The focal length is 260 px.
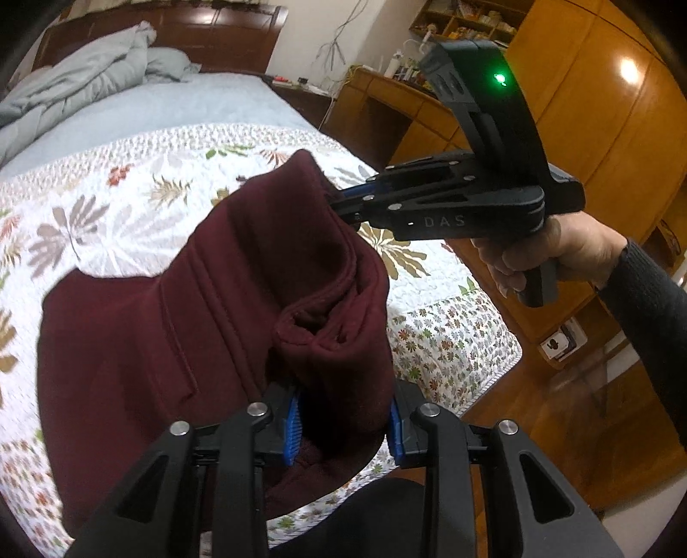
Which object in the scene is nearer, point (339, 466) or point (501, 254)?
point (339, 466)

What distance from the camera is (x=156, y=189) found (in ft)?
1.042

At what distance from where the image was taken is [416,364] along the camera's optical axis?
0.289m

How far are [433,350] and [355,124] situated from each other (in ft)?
6.894

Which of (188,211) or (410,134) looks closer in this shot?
(188,211)

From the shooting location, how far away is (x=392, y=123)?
64.54 inches

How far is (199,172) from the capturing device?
1.228ft

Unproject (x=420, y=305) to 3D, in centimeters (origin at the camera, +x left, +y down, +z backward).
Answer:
(-10.6, 1.8, -34.9)

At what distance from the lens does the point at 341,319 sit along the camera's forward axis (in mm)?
95

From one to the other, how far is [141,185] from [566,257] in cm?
55.2

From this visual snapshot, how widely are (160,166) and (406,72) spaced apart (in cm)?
241.4

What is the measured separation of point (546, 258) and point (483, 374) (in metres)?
0.274

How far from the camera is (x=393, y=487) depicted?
205mm

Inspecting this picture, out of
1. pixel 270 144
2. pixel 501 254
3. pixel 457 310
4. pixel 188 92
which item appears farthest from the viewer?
pixel 188 92

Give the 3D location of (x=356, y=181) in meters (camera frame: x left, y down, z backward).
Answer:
(-0.030, -0.241, -0.539)

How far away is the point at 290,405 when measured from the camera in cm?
8.3

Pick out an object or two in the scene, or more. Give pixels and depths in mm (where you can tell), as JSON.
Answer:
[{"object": "leaf-patterned quilt", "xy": [129, 180], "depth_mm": 311}, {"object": "maroon pants", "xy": [206, 326]}]

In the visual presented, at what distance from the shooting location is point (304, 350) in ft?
0.289
